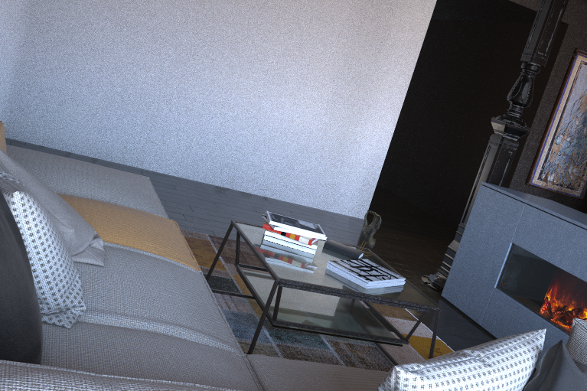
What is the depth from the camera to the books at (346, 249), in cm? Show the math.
Opposite edges: (325, 242), (363, 256)
Real span across the view ≈ 19.6 cm
Span in pixels = √((363 − 325)² + (256 − 242)²) = 40 px
Focal length ≈ 680 px
Depth = focal length × real span / span in pixels = 680 × 19.6 / 40 = 333.2 cm
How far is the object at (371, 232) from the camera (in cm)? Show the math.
Opposite edges: (374, 211), (367, 248)
Real span across the view ≈ 18.9 cm
Span in pixels = √((374 − 367)² + (248 − 211)²) = 38 px
Depth = focal length × real span / span in pixels = 680 × 18.9 / 38 = 338.2 cm
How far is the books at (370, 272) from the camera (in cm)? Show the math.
Opposite edges: (333, 260), (402, 286)
Real span across the view ≈ 32.1 cm
Span in pixels = √((402 − 333)² + (286 − 260)²) = 74 px
Depth = focal length × real span / span in pixels = 680 × 32.1 / 74 = 295.0 cm
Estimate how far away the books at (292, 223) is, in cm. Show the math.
Opposite edges: (266, 219), (325, 235)
Real span across the view ≈ 28.6 cm
Span in pixels = √((325 − 266)² + (235 − 219)²) = 61 px
Depth = focal length × real span / span in pixels = 680 × 28.6 / 61 = 318.8 cm
